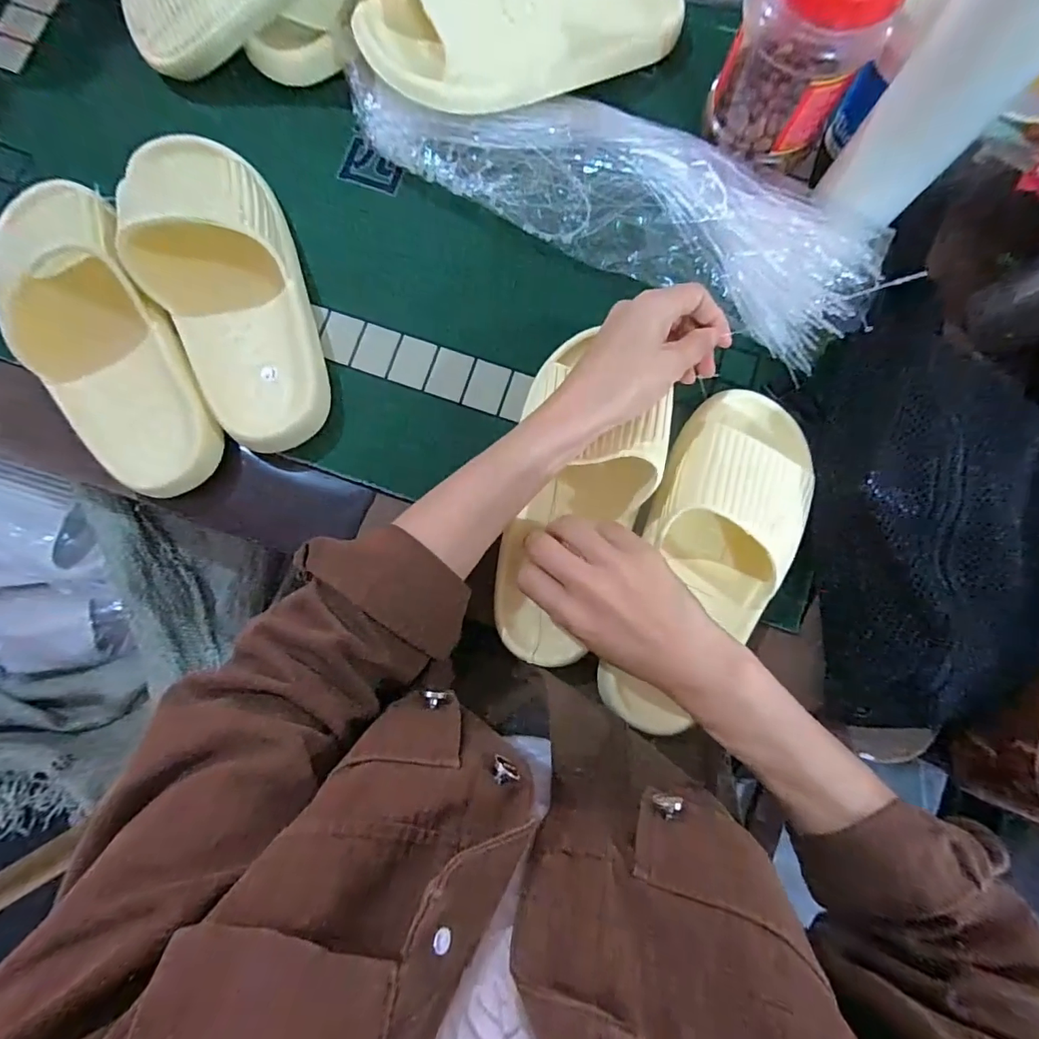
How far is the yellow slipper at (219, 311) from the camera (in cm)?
35.8
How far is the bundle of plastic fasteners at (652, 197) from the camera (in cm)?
37.6
